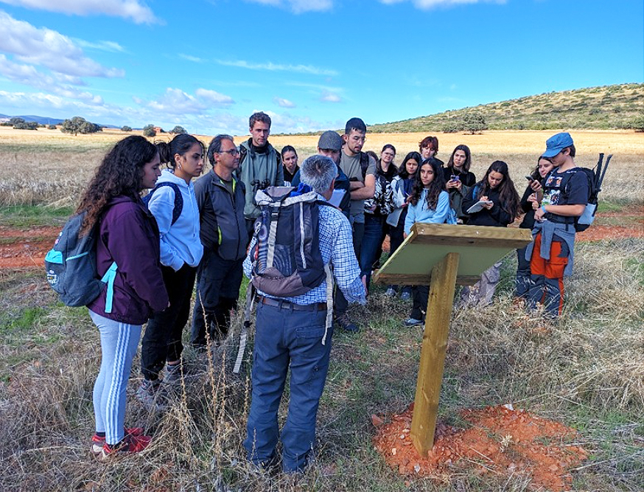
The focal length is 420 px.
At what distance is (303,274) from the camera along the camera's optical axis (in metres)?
2.32

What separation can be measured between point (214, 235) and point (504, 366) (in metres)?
3.03

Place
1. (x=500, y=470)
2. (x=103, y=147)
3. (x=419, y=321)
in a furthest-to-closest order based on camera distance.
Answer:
(x=103, y=147)
(x=419, y=321)
(x=500, y=470)

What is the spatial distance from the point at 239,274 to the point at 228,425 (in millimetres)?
1734

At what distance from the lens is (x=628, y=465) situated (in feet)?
9.31

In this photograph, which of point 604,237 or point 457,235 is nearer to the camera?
point 457,235

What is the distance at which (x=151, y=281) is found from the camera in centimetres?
243

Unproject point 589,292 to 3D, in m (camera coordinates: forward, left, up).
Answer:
(5.64, -3.60, -0.63)

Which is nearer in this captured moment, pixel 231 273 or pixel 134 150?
pixel 134 150

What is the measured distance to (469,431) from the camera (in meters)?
3.19

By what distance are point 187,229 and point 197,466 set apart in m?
1.61

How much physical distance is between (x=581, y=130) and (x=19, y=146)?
5515 cm

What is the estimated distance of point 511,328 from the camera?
176 inches

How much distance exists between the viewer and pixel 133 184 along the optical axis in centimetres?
247

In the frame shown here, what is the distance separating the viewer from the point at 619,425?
3246 mm

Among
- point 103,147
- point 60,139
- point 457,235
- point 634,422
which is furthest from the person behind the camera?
point 60,139

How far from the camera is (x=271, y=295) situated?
7.91 ft

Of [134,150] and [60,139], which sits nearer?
[134,150]

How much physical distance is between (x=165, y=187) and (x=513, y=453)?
3102 millimetres

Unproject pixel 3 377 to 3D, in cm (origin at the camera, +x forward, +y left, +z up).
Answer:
(369, 281, -116)

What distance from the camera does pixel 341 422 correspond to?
3.27 meters

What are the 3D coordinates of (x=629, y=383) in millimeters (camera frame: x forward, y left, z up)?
(3533, -2594, -1156)

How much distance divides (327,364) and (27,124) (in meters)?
76.2
